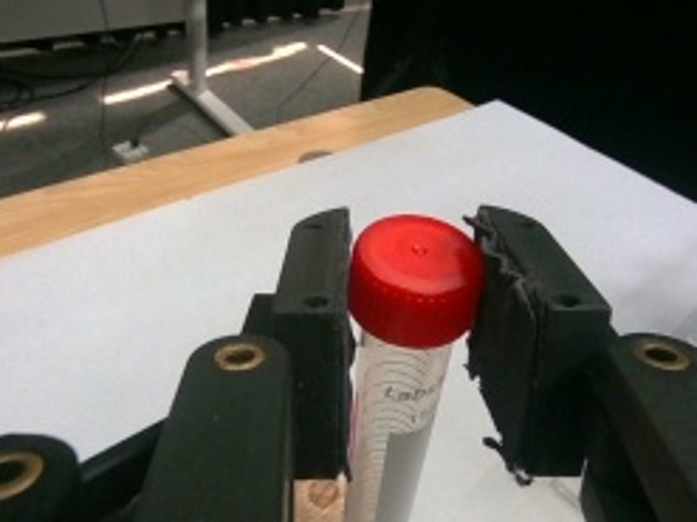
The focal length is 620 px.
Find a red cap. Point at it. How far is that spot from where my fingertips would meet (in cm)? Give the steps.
Where the fingertips would meet: pixel (408, 281), depth ≈ 11.4 cm
Red cap: pixel (416, 261), depth ≈ 8.7 cm
Forward = object depth - fingertip depth = 8.7 - 11.4 = -2.7 cm
Right of the fingertips ≈ -0.1 cm
Down from the fingertips ≈ -0.5 cm
Distance = √(forward² + right² + down²) = √((-2.7)² + (-0.1)² + (-0.5)²) = 2.7 cm
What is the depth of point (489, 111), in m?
0.689
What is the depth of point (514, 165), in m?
0.600
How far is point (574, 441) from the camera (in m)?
0.078
